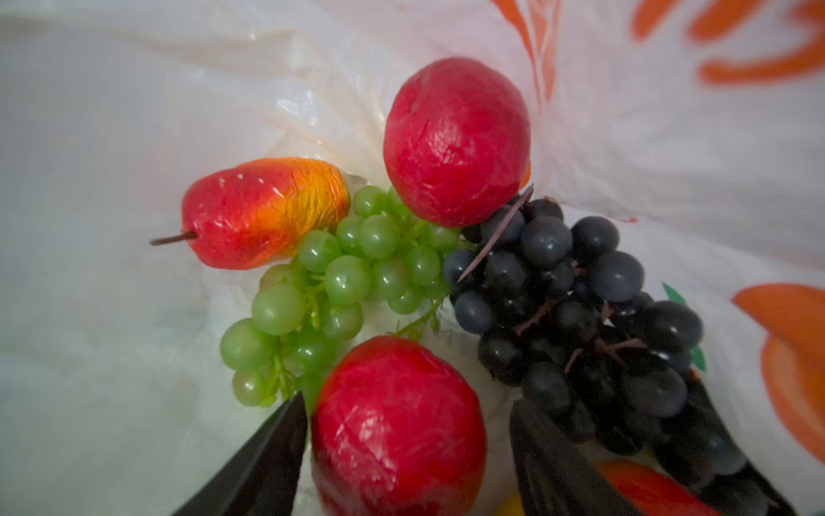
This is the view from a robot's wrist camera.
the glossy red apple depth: 7 cm
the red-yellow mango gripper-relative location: 6 cm left, then 5 cm up, then 5 cm forward
